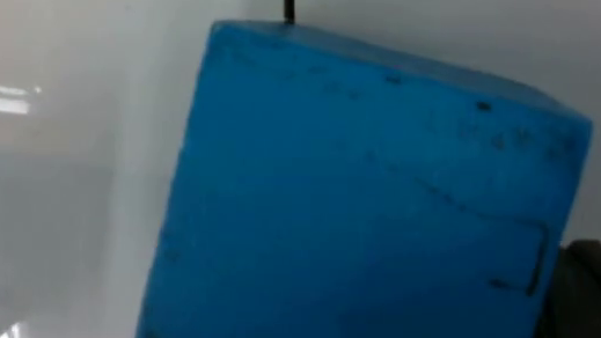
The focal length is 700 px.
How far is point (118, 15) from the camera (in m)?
0.148
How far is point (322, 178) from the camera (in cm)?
9.3
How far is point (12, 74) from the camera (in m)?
0.153
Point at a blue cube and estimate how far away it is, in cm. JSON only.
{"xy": [368, 211], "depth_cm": 9.3}
